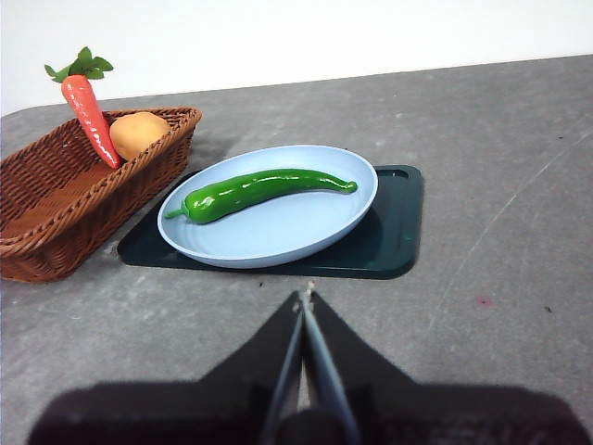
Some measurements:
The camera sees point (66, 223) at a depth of 32.9 cm.
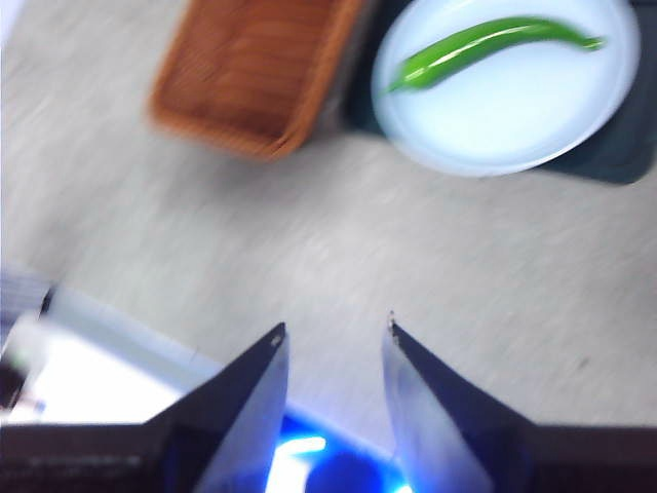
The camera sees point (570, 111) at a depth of 37.5 cm.
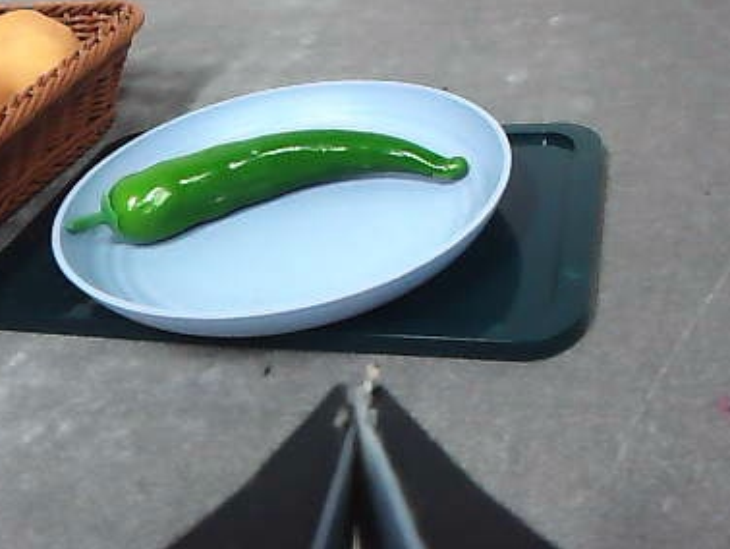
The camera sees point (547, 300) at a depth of 32.4 cm.
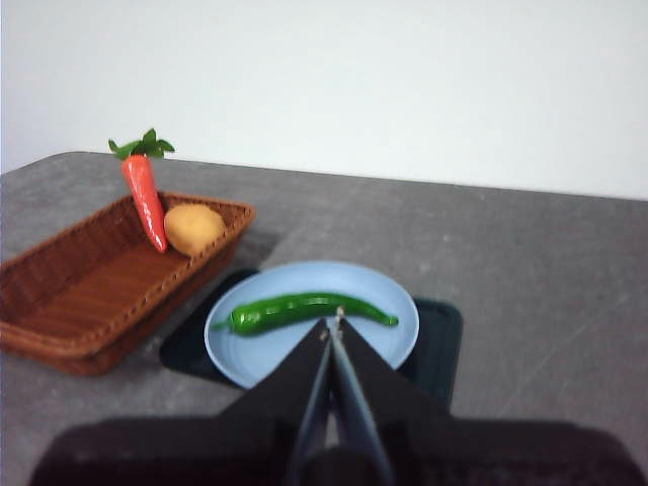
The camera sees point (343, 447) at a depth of 10.6 cm.
